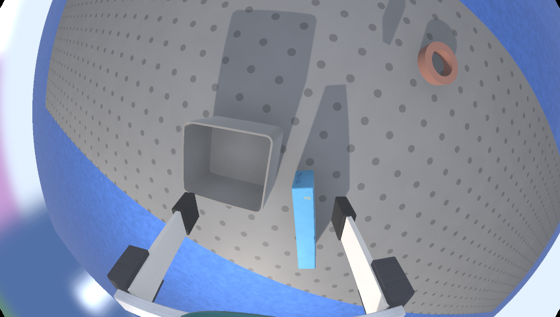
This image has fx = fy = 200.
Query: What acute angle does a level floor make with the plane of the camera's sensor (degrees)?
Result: 18°
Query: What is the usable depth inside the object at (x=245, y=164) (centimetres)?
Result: 6.0 centimeters
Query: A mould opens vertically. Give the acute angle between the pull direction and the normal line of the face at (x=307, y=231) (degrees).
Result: 0°
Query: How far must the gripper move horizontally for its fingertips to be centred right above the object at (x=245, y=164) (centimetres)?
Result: 5.2 centimeters
